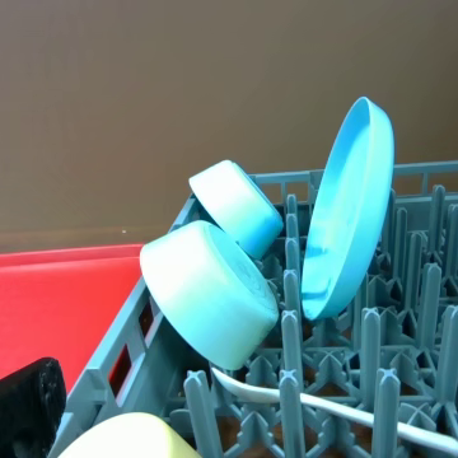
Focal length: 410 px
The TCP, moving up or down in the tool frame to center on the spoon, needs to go 143 millimetres down.
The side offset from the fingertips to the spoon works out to 6 millimetres to the left.
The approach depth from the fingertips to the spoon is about 132 millimetres.
